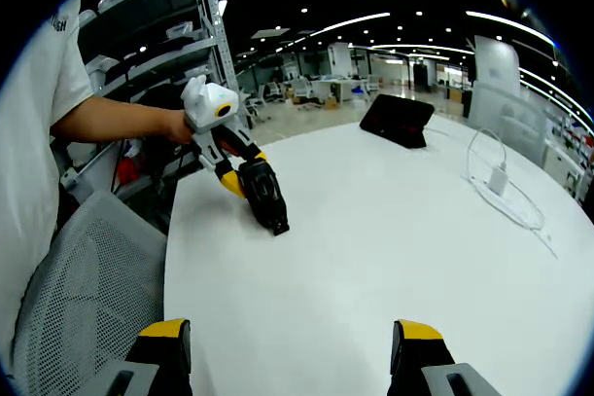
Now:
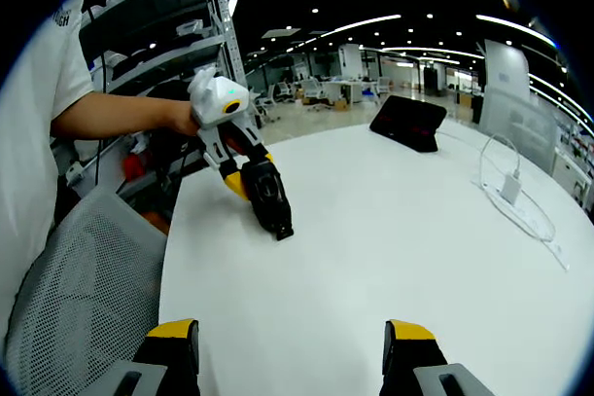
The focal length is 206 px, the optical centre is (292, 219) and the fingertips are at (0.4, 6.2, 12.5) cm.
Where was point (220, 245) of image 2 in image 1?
[217, 244]
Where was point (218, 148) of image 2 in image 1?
[212, 150]
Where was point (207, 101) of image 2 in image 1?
[200, 106]
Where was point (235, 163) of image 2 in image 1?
[230, 164]
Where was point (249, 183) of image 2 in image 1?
[246, 182]
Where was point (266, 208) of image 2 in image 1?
[263, 206]
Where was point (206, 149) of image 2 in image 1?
[201, 151]
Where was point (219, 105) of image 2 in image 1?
[211, 109]
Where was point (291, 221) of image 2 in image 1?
[287, 217]
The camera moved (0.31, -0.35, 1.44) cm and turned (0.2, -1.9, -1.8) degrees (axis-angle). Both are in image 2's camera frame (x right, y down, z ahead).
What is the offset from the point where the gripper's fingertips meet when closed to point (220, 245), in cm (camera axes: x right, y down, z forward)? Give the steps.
Same point in image 1: (217, 244)
Lens distortion: small
With the camera's turn undone = (217, 244) rotated by (-0.2, 1.9, 1.8) degrees = (224, 242)
Parallax in x = 224 - 220 = 4 px, too small to triangulate
Estimated depth ≈ 26.9 cm
Right of the camera ≈ -9.9 cm
Down from the camera ≈ 3.6 cm
From the fingertips = (right, down, depth) - fingertips = (-9.9, 3.6, 26.9) - (0.4, 6.2, 12.5) = (-10.3, -2.6, 14.4) cm
Is that point where the fingertips would close? no
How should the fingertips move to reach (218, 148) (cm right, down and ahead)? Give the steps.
Same point in image 1: (212, 150)
Lens distortion: small
With the camera's turn undone = (212, 150) rotated by (-0.2, 1.9, 1.8) degrees = (222, 149)
Parallax in x = 222 - 218 = 4 px, too small to triangulate
Estimated depth ≈ 28.5 cm
Right of the camera ≈ -11.3 cm
Down from the camera ≈ -10.8 cm
From the fingertips = (right, down, depth) - fingertips = (-11.3, -10.8, 28.5) - (0.4, 6.2, 12.5) = (-11.7, -17.0, 16.0) cm
Is that point where the fingertips would close? no
